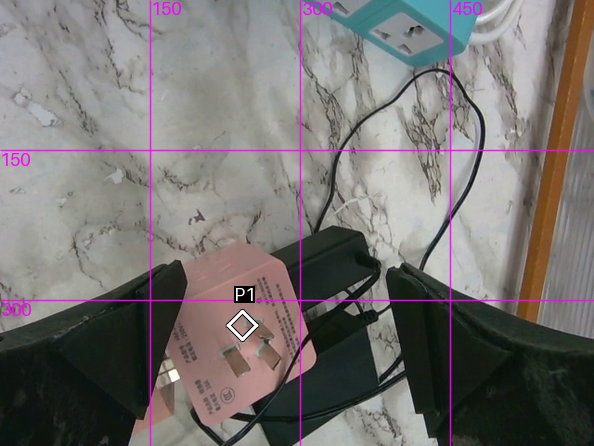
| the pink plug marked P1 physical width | 2.3 inches. |
